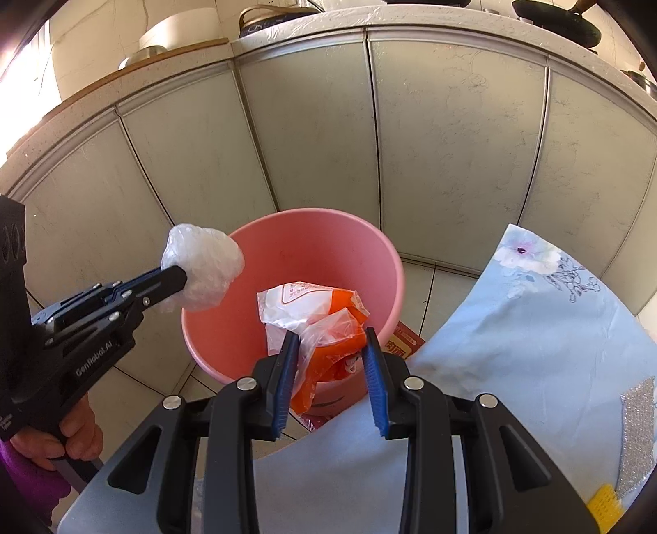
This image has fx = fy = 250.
Estimate the camera's range to point [345, 433]. Tell me briefly.
I'd say 14.9 cm.
How far into the scene is point [157, 156], counting from the camera? Tell me briefly.
41.8 cm.
Tell me the distance from the viewpoint to point [315, 280]. Tell me briefly.
Point [315, 280] sits about 37.6 cm away.
Point [327, 146] — depth? Tell me briefly.
It's 62.3 cm away.
Are the camera and point [412, 67] separated by more than 30 cm?
Yes.
Measure how much further back point [431, 65] is relative to point [397, 384]. Tell me briefly.
Approximately 27.8 cm.
